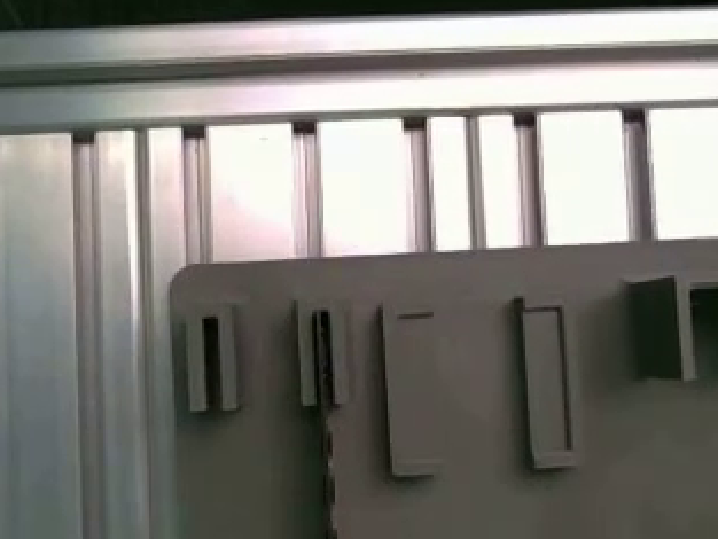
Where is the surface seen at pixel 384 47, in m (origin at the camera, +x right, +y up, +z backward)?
(0.009, 0.080, -0.329)

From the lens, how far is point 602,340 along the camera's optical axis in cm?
32.0

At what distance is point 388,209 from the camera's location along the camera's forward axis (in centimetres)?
32.6

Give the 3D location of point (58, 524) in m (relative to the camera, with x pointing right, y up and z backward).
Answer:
(-0.105, -0.089, -0.311)

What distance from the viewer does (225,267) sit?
1.031 feet

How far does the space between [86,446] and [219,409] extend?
5.0 cm

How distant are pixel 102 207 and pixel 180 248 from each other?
0.032 metres

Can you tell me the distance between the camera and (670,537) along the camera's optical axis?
0.316 metres

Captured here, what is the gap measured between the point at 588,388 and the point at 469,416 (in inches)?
1.69

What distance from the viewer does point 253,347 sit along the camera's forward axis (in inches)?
12.31

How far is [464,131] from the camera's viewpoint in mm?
331

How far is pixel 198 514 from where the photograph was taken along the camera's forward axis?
309 millimetres

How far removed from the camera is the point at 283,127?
32.7 cm

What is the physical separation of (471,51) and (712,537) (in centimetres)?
19.2

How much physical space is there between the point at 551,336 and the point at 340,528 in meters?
0.098

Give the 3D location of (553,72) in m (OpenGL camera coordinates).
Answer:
(0.070, 0.071, -0.333)

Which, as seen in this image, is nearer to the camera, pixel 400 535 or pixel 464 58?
pixel 400 535

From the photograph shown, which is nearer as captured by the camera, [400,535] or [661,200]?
[400,535]

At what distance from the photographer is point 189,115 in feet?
1.066

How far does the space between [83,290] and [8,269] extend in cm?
2.8
